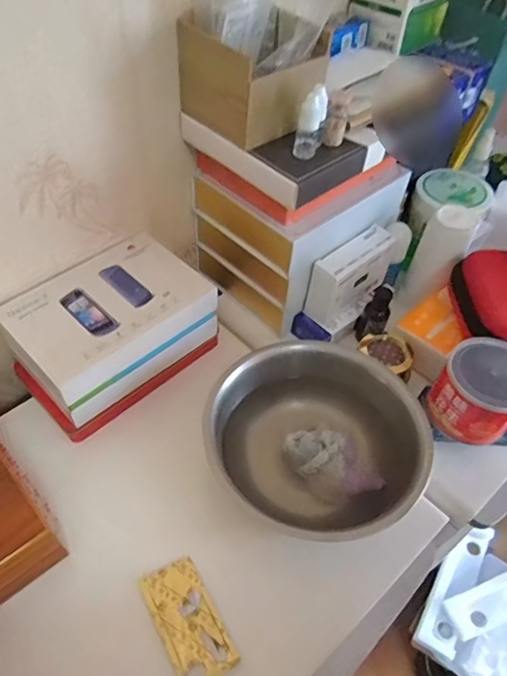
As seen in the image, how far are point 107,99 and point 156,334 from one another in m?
0.22

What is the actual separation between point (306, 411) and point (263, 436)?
0.06 meters

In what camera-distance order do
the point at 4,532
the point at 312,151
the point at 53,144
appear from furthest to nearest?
the point at 312,151 > the point at 53,144 > the point at 4,532

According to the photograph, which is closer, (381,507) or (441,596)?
(381,507)

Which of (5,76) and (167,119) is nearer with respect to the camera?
(5,76)

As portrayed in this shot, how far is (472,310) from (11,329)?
47.5cm

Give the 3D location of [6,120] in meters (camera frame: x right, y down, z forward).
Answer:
(-0.200, -0.173, 0.406)

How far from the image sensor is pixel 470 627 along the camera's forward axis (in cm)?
102.2

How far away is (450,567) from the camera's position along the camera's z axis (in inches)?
44.00

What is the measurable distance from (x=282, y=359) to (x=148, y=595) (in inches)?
10.29

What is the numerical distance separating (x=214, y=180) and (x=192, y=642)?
47.0 cm

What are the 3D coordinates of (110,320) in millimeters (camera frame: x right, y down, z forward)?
(-143, -16, 487)

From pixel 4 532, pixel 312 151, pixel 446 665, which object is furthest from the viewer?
pixel 446 665

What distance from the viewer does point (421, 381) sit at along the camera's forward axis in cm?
59.7

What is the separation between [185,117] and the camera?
522mm

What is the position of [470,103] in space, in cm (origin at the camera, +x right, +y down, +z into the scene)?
(25.1, -26.9, 61.6)

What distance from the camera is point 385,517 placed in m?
0.41

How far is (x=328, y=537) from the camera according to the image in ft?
1.31

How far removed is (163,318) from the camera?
49.6 cm

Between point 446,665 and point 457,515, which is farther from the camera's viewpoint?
point 446,665

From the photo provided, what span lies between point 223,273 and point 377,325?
0.21 meters

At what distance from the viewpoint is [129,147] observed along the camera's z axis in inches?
20.09

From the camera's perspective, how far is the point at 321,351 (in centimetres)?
51.8
